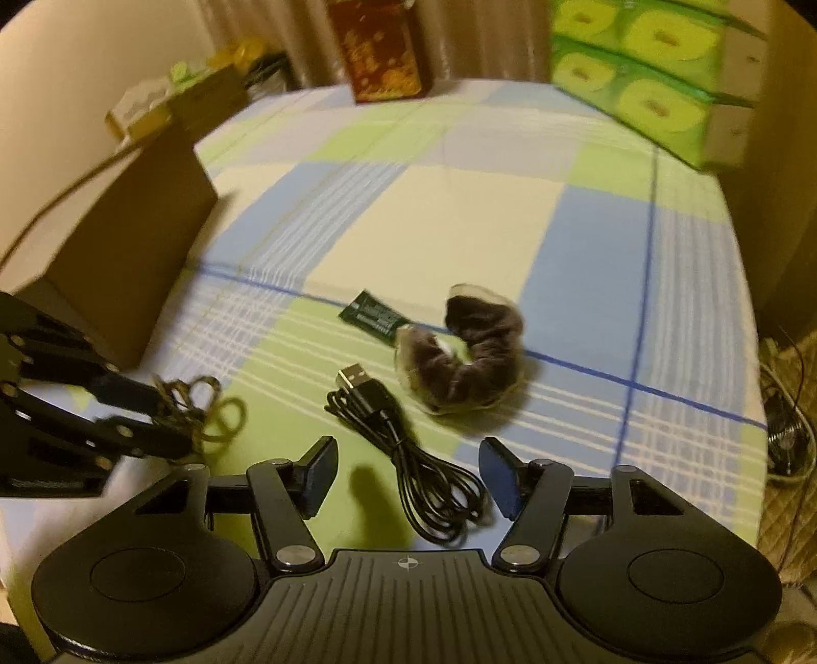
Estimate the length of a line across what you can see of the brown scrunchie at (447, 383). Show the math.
Actual size ≈ 6.0 cm
Edge pixels: (412, 393), (517, 310)
Size in pixels = √((517 − 412)² + (393 − 310)²) = 134 px
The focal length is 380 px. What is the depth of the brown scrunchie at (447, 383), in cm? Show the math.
Distance = focal length × actual size / size in pixels = 380 × 6.0 / 134 = 17.0 cm
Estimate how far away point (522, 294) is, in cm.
22.0
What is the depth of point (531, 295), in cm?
21.8
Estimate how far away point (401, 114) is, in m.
0.414
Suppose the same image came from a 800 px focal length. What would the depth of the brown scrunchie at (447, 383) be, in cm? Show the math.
Distance = focal length × actual size / size in pixels = 800 × 6.0 / 134 = 35.8 cm
